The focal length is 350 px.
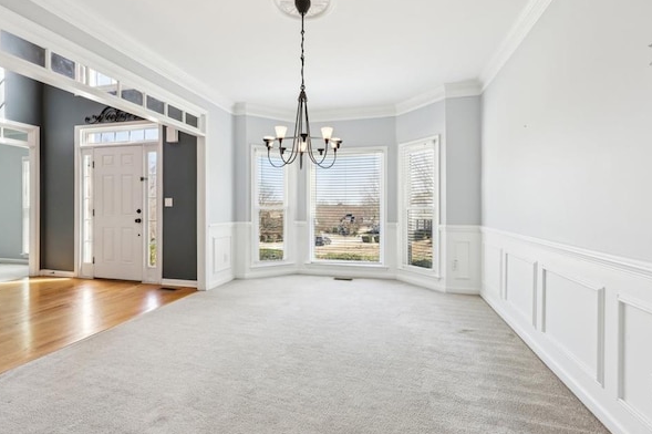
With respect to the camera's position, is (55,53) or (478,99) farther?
(478,99)

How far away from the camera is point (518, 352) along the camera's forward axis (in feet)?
9.33

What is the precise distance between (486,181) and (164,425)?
4.07m

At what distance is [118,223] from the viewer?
5549mm

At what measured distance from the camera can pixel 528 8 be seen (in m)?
2.85

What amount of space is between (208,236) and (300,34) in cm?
294

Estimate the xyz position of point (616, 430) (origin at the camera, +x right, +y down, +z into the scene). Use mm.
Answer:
(1490, 1095, 1831)

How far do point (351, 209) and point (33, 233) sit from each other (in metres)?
5.35

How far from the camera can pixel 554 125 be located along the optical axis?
2519 mm

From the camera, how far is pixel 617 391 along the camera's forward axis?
1.84 m

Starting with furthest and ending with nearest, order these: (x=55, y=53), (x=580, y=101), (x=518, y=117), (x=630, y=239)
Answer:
(x=518, y=117)
(x=55, y=53)
(x=580, y=101)
(x=630, y=239)

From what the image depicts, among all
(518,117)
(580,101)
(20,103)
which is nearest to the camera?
(580,101)

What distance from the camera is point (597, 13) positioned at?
6.56 feet

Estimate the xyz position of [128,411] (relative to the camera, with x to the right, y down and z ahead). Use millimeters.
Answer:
(-1114, 1098, 1965)

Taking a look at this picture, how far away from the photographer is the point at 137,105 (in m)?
3.54

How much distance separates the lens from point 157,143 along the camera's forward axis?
5316 mm

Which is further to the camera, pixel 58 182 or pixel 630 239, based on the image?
pixel 58 182

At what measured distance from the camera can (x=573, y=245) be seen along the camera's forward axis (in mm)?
2246

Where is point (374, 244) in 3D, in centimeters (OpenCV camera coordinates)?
(80, 45, 580)

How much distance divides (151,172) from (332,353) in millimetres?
4220

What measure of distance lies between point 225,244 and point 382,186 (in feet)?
8.69

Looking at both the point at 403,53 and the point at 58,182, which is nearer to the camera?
the point at 403,53

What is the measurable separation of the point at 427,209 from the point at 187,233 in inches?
141
